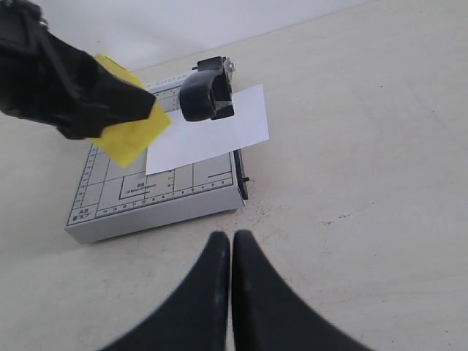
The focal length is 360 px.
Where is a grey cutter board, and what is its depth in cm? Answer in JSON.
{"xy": [119, 201], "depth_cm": 35.9}
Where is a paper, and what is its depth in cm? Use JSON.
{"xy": [187, 142], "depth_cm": 39.4}
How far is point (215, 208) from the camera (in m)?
0.350
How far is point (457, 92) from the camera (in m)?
0.388
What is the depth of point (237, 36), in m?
0.607
